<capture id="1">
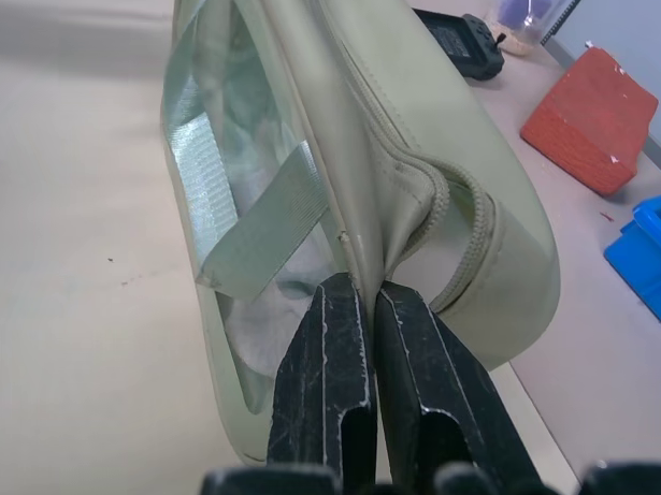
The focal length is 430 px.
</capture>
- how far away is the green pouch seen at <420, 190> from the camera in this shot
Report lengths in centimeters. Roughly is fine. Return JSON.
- {"result_cm": 10}
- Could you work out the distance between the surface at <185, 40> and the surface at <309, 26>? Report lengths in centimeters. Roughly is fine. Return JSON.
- {"result_cm": 11}
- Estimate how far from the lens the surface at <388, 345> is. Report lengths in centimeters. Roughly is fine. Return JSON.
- {"result_cm": 7}
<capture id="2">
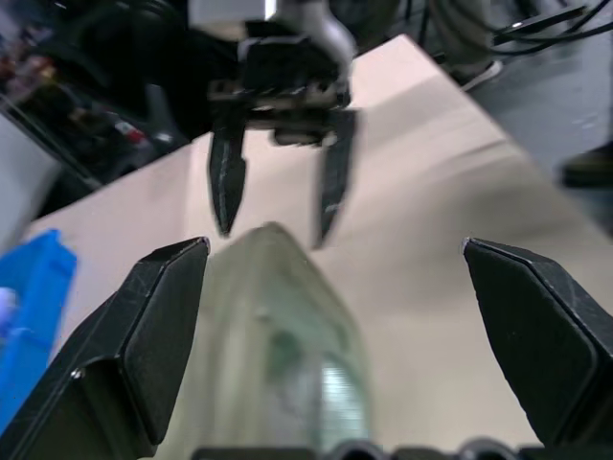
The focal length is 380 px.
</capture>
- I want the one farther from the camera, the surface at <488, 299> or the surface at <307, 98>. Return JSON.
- {"result": "surface at <307, 98>"}
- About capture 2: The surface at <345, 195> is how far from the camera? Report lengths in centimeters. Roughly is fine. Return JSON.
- {"result_cm": 20}
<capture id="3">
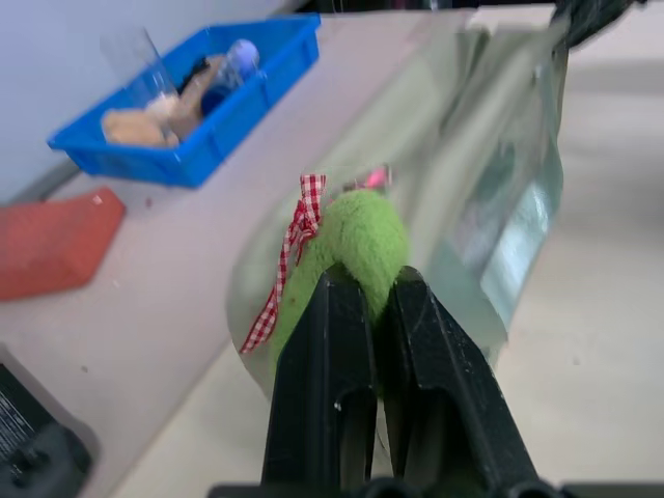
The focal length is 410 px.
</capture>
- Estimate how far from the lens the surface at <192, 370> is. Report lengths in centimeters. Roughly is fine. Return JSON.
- {"result_cm": 30}
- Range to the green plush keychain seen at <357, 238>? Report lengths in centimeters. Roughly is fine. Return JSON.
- {"result_cm": 9}
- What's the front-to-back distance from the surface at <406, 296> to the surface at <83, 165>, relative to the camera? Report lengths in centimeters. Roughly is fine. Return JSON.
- {"result_cm": 44}
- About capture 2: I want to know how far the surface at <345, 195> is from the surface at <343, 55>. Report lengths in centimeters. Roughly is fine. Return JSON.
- {"result_cm": 7}
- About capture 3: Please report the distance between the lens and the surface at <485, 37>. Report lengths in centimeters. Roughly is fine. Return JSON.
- {"result_cm": 21}
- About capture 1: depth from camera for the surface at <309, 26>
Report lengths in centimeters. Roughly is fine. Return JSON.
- {"result_cm": 12}
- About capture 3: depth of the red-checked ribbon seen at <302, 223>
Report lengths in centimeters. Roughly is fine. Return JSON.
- {"result_cm": 11}
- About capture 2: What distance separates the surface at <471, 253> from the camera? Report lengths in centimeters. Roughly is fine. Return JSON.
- {"result_cm": 10}
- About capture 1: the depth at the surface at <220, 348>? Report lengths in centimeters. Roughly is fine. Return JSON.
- {"result_cm": 22}
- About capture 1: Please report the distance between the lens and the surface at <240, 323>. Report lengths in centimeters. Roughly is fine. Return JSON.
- {"result_cm": 21}
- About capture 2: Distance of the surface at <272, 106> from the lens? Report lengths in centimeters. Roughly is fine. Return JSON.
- {"result_cm": 21}
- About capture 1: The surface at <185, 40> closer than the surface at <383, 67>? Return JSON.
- {"result": false}
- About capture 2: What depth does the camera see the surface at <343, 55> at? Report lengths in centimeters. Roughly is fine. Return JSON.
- {"result_cm": 19}
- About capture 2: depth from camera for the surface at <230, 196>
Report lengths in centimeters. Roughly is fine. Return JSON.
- {"result_cm": 22}
